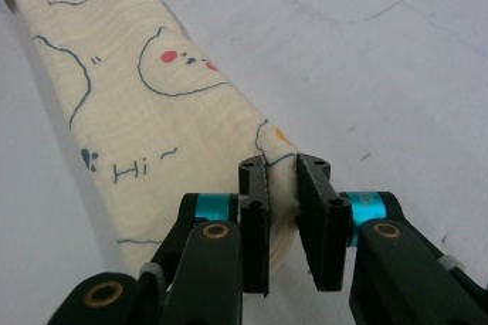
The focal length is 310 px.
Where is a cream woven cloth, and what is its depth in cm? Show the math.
Pixel: (166, 128)
Endpoints: (84, 161), (237, 91)
Size in the image = sqrt((237 - 84)^2 + (161 - 91)^2) = 168 px
Actual size ≈ 6.9 cm
Distance = focal length * actual size / size in the image = 310 * 6.9 / 168 = 12.7 cm
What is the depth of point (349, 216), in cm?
7.4
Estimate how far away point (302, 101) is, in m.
0.147
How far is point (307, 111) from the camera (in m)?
0.144
